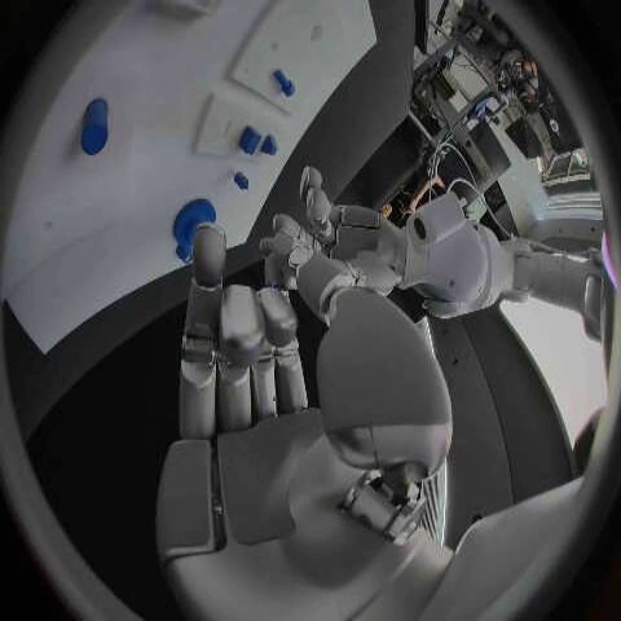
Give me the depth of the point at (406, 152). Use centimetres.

99.1 cm

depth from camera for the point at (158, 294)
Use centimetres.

24.4 cm

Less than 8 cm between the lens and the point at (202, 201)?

no

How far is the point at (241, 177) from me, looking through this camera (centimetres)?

18.9 cm

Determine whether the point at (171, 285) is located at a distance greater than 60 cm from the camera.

no

